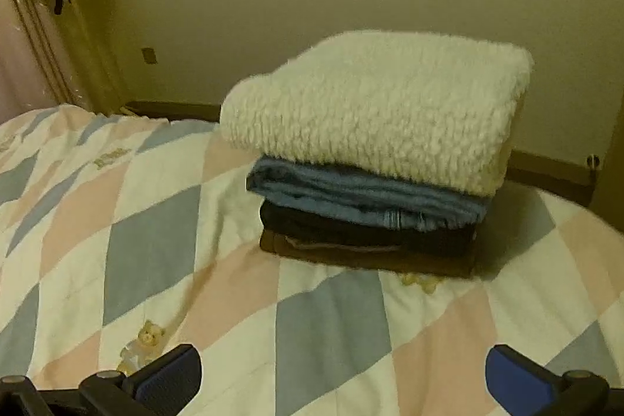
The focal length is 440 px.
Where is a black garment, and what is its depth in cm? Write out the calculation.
Position in the image: (354, 232)
Opposite edges: (261, 218), (471, 243)
Span in pixels = √((471 - 261)² + (243 - 218)²) = 211 px
Real span ≈ 22.5 cm
Depth = focal length × real span / span in pixels = 440 × 22.5 / 211 = 46.9 cm
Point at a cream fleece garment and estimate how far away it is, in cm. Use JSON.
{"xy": [383, 114], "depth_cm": 35.3}
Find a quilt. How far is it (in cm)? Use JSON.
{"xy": [136, 244], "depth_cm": 52.4}
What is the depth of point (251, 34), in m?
1.516
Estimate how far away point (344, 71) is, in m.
0.396
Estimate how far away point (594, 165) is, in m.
1.319
